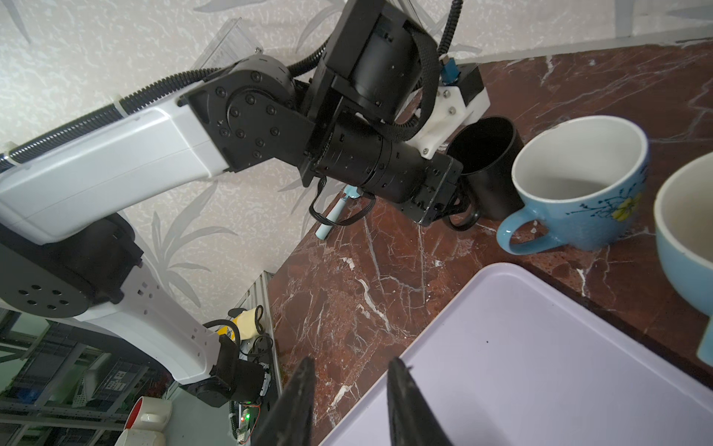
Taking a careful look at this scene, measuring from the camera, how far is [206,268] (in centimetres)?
69.4

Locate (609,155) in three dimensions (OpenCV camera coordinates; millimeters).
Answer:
(230, -57, 219)

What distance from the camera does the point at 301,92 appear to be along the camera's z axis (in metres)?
0.206

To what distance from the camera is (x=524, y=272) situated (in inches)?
10.68

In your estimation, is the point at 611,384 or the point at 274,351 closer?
the point at 611,384

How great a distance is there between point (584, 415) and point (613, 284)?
0.109 meters

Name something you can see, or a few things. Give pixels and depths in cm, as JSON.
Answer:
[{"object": "upright black mug", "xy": [490, 169], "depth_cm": 26.8}]

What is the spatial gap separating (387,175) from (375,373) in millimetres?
261

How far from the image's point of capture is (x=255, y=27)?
1.736 feet

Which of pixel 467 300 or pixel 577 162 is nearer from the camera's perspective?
pixel 577 162

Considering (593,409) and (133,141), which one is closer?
(133,141)

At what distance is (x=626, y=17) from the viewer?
34.1 centimetres

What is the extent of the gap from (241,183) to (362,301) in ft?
1.401

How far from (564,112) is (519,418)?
359 millimetres

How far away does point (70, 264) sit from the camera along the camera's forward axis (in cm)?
23.0

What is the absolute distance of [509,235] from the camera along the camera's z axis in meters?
0.230

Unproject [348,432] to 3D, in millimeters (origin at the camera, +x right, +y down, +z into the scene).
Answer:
(3, 255, 329)

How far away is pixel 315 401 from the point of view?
0.394 meters
